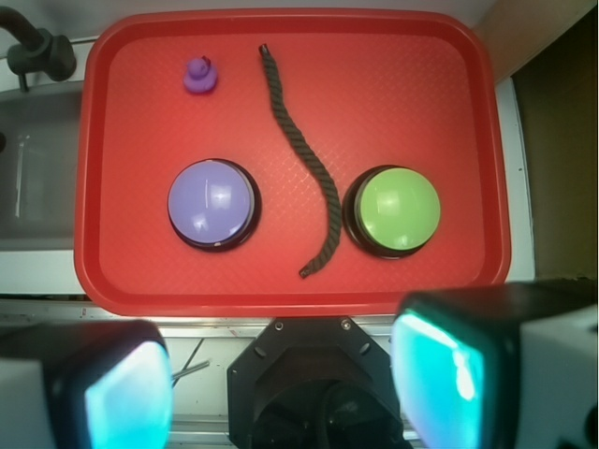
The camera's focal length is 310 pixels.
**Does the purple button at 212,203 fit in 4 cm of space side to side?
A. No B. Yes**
A. No

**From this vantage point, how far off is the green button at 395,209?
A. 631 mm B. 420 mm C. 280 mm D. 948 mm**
C. 280 mm

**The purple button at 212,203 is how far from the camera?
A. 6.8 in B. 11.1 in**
B. 11.1 in

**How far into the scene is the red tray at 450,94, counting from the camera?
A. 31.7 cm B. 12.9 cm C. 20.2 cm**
A. 31.7 cm

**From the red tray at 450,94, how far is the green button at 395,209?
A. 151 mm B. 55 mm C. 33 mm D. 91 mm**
A. 151 mm

